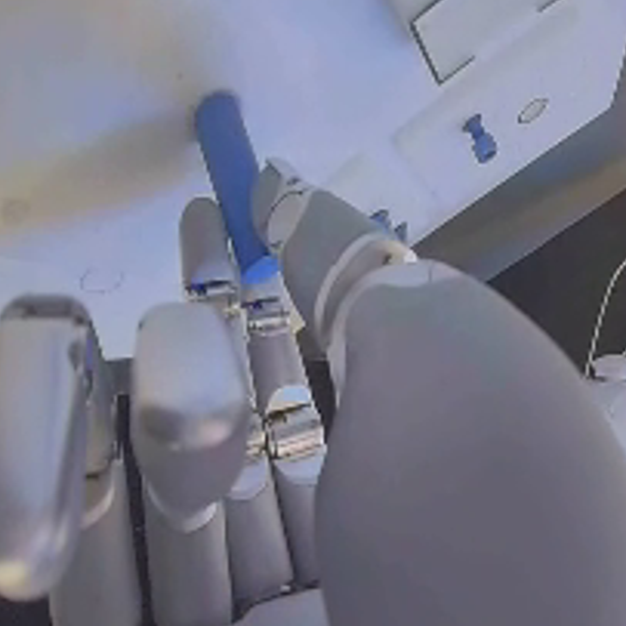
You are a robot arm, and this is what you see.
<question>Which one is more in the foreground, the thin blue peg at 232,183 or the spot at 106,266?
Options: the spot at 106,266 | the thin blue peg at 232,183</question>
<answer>the thin blue peg at 232,183</answer>
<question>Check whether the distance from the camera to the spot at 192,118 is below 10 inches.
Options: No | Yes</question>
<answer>Yes</answer>
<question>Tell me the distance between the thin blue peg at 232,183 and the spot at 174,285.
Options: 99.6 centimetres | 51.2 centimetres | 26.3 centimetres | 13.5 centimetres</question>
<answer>13.5 centimetres</answer>
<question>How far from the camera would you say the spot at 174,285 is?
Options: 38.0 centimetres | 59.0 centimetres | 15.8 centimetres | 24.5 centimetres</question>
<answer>24.5 centimetres</answer>
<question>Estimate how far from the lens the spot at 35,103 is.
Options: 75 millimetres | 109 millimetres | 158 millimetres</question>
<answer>109 millimetres</answer>
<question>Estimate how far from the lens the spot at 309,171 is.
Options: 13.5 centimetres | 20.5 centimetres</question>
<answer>20.5 centimetres</answer>
